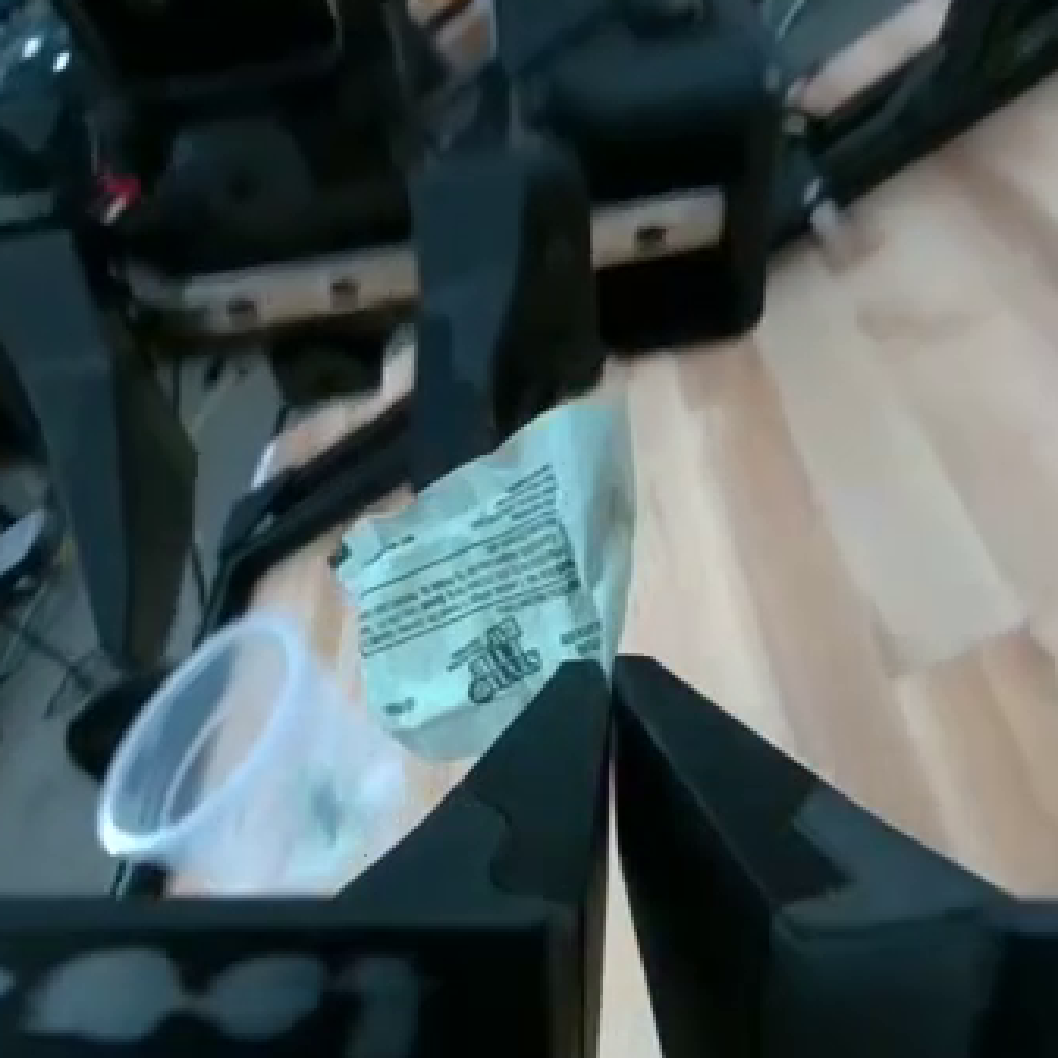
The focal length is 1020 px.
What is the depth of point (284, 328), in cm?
20.5
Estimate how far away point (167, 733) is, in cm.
42.6
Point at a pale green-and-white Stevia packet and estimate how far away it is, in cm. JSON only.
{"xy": [488, 576], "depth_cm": 12.0}
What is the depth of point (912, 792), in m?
0.288
